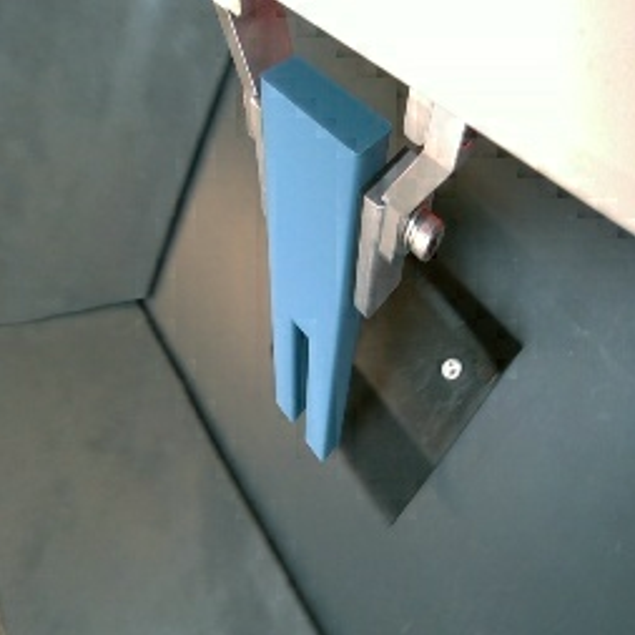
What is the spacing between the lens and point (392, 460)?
9.85 inches

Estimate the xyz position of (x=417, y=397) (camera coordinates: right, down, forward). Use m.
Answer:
(0.065, 0.039, 0.253)

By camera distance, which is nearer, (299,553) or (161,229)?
(299,553)

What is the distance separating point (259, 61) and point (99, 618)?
0.350 meters

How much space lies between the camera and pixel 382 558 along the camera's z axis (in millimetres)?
281

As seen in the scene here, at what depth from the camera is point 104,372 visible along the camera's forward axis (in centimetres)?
39.8

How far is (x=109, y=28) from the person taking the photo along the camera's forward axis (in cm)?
31.9

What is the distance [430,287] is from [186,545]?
269mm

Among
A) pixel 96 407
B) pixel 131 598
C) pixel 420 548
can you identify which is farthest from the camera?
pixel 96 407

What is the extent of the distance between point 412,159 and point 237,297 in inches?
10.40

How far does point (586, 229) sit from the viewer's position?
20.5cm

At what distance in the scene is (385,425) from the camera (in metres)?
0.260

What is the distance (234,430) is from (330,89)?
0.290 m

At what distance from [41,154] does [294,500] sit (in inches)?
13.03

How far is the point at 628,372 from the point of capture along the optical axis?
0.650ft

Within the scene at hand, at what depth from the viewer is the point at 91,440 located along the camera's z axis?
37.0 centimetres

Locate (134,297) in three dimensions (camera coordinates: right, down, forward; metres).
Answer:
(-0.200, -0.016, 0.421)

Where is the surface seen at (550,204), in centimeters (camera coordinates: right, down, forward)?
(12.6, -4.6, 21.3)

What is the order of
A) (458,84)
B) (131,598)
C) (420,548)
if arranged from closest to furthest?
(458,84)
(420,548)
(131,598)

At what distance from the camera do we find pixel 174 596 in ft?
1.042

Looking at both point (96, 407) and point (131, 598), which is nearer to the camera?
point (131, 598)

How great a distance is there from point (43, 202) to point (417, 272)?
1.206ft

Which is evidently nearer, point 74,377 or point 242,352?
point 242,352
